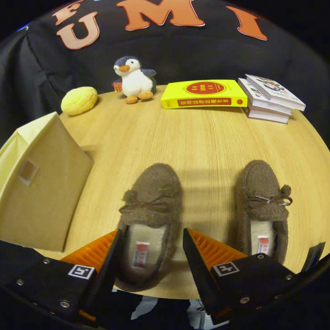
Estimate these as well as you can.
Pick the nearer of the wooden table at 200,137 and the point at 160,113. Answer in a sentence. Between the wooden table at 200,137 and the point at 160,113, the one closer to the camera is the wooden table at 200,137.
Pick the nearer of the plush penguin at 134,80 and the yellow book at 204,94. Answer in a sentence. Between the plush penguin at 134,80 and the yellow book at 204,94, the one closer to the camera is the yellow book.
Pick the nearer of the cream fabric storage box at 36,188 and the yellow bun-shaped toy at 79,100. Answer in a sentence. Between the cream fabric storage box at 36,188 and the yellow bun-shaped toy at 79,100, the one closer to the camera is the cream fabric storage box.
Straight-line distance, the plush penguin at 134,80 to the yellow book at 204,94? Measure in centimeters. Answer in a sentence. The actual distance between the plush penguin at 134,80 and the yellow book at 204,94 is close to 25.4 centimeters.
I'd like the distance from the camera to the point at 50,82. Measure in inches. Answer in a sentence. The point at 50,82 lies at roughly 24.1 inches from the camera.
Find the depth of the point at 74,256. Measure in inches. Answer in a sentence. The camera sees the point at 74,256 at a depth of 2.9 inches.
